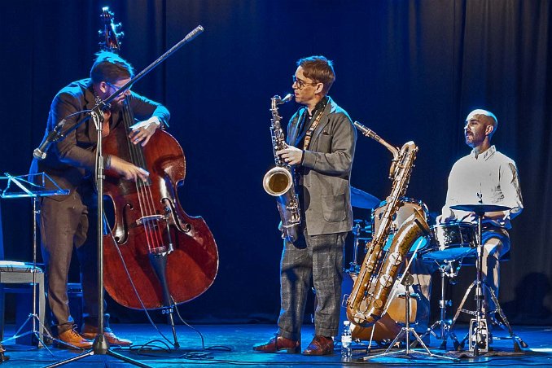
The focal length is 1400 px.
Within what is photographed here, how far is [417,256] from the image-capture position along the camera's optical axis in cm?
990

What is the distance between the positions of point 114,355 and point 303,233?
2.57 metres

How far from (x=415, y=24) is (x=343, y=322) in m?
3.91

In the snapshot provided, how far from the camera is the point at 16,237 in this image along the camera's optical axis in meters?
12.4

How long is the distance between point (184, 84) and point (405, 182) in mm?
4240

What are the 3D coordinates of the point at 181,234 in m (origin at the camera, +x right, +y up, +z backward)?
(-0.55, -0.29, -8.15)

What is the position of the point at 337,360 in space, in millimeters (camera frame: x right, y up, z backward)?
(354, -1015, -8033)

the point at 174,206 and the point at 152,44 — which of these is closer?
the point at 174,206

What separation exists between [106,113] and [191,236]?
106cm

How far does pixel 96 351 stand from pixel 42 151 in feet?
4.01

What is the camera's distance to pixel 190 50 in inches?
499

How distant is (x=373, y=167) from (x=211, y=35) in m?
1.92

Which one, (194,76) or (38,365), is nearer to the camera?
(38,365)

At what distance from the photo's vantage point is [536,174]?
43.0 feet

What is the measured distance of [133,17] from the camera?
12.5 meters

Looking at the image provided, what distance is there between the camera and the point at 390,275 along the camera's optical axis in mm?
8495

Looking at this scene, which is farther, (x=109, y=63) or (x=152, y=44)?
(x=152, y=44)

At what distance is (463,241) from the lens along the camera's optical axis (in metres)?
8.94

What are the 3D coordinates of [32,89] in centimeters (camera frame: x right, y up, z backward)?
(-216, 84, -1241)

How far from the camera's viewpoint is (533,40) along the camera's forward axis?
13061mm

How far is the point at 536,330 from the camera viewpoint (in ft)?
39.7
